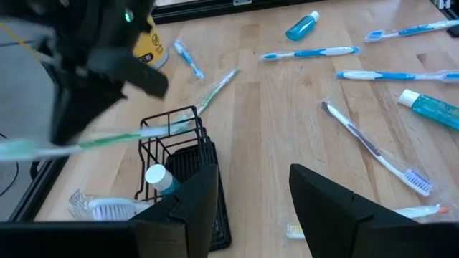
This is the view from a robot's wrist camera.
To get the teal tube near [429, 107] closer to the gripper, should someone slide it left or right in the camera image?
=> Left.
Should the gripper head right in the camera's view if it wants to get sideways closer to the teal tube?
=> Yes.
